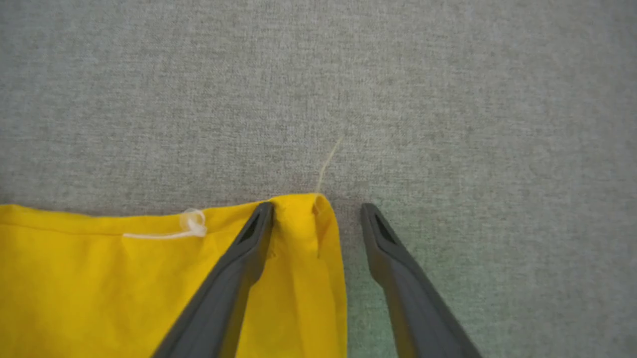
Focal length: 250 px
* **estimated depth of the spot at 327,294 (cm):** 9.4
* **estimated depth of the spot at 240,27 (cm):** 11.7
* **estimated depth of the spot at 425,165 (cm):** 10.9
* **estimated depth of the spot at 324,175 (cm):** 10.5
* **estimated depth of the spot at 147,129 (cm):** 10.4
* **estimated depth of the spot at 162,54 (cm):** 11.2
